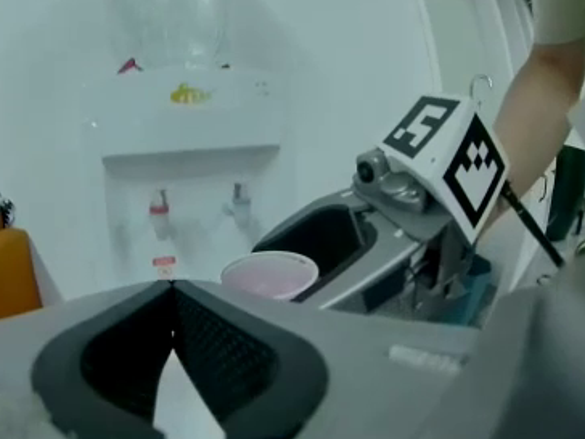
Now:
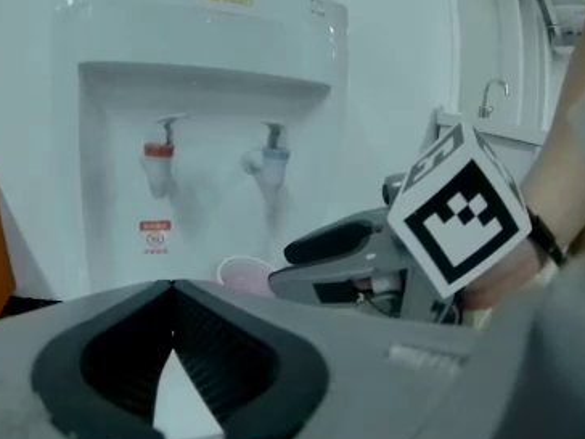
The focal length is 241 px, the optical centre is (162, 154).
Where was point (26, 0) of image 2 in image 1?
[43, 81]
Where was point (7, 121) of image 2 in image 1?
[35, 184]
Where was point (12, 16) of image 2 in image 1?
[32, 95]
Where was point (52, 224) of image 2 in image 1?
[80, 270]
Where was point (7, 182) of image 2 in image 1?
[38, 236]
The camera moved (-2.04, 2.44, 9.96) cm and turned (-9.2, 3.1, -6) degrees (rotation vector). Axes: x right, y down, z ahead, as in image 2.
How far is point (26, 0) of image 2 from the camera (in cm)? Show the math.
In image 1: (43, 81)
Lens distortion: too large to triangulate
Estimated depth ≈ 48.9 cm
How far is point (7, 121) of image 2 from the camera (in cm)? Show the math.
In image 1: (35, 184)
Lens distortion: too large to triangulate
Estimated depth ≈ 55.3 cm
